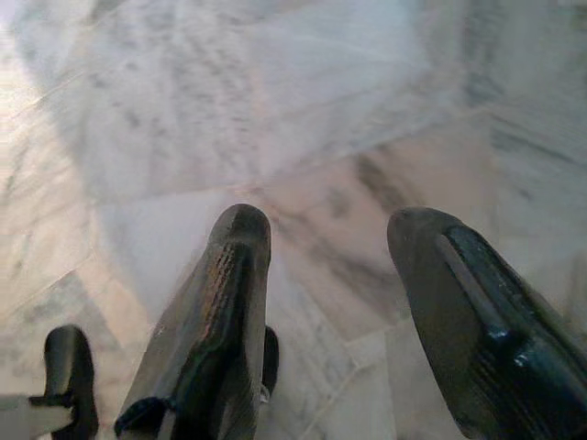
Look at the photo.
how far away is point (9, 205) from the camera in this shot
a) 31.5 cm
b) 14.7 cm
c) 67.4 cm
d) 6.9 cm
c
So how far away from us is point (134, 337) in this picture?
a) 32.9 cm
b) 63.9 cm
b
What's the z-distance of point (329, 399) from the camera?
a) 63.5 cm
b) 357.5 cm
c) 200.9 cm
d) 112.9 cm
a
